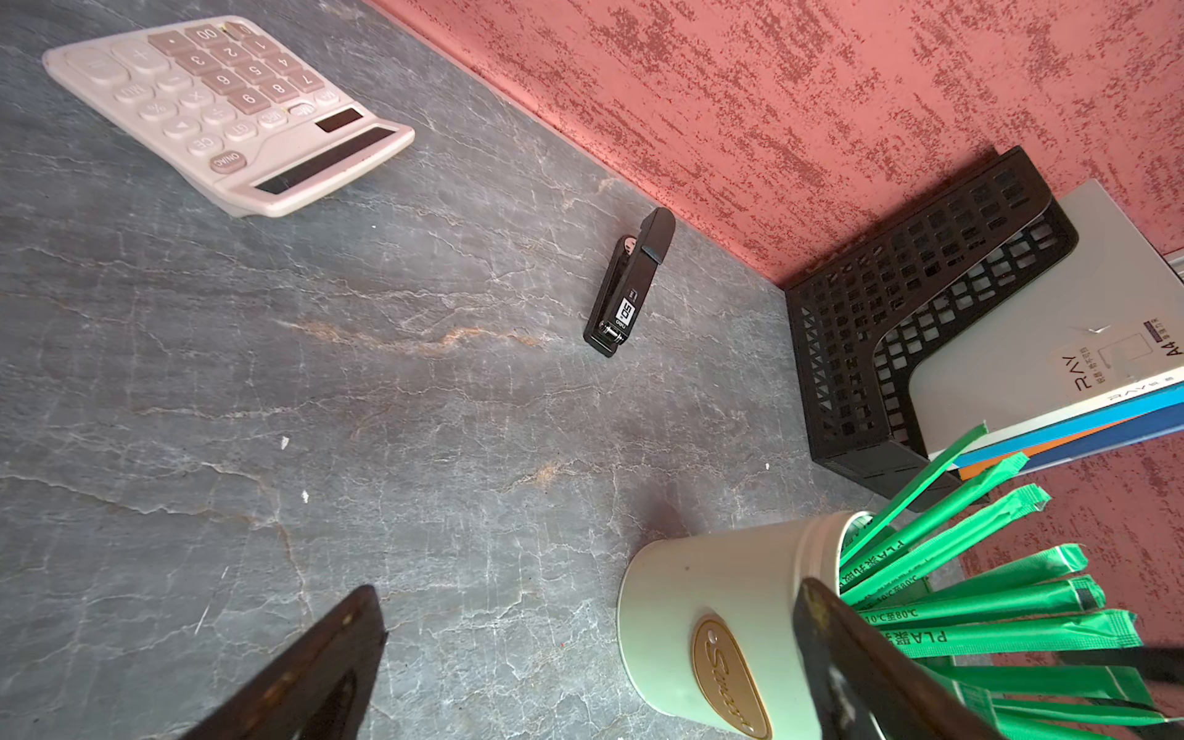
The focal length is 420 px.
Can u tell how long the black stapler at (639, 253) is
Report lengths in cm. 14.8
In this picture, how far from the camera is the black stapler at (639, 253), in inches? 14.9
